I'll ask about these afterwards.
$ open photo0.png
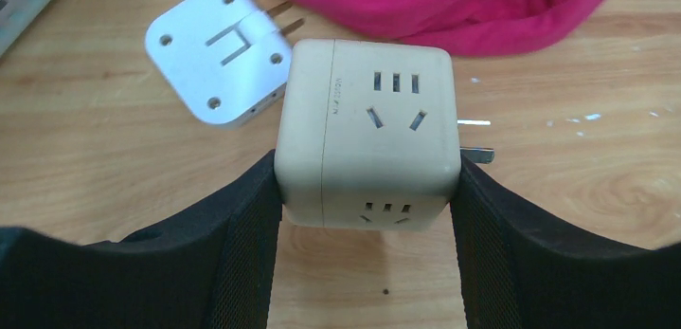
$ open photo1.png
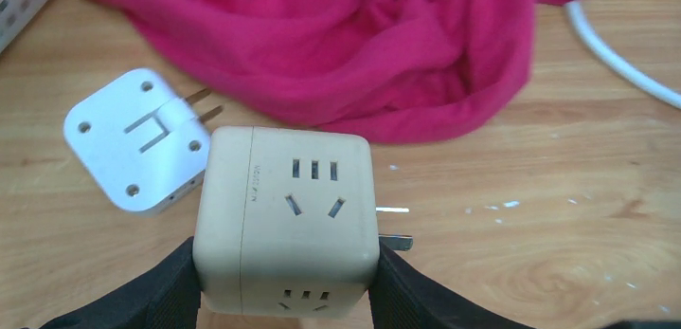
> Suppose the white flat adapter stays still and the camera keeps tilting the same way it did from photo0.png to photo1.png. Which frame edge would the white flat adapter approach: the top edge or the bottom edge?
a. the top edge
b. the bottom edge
b. the bottom edge
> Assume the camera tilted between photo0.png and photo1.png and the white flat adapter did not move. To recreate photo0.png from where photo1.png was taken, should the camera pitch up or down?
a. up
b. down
b. down
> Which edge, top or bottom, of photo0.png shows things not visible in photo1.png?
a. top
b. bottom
b. bottom
